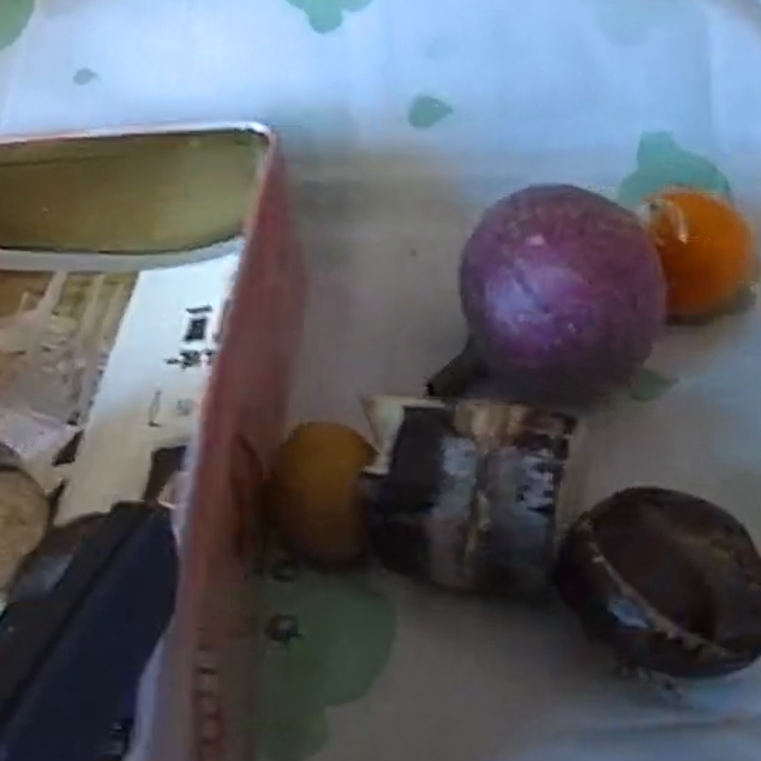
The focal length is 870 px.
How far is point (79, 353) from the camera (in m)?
0.22
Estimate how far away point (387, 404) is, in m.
0.17
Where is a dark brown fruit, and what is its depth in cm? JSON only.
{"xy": [669, 579], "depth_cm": 14.3}
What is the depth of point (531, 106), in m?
0.28
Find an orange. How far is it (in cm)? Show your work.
Pixel: (700, 252)
Edges: (687, 187), (721, 317)
Apparent span = sqrt((721 - 687)^2 + (317 - 187)^2) = 134 px
Physical span ≈ 3.7 cm
Distance = focal length * physical span / apparent span = 870 * 3.7 / 134 = 24.0 cm
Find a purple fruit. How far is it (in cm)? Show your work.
Pixel: (564, 297)
Edges: (457, 279), (665, 324)
Apparent span = sqrt((665 - 457)^2 + (324 - 279)^2) = 213 px
Physical span ≈ 4.9 cm
Distance = focal length * physical span / apparent span = 870 * 4.9 / 213 = 20.0 cm
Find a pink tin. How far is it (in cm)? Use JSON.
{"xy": [211, 657], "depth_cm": 12.8}
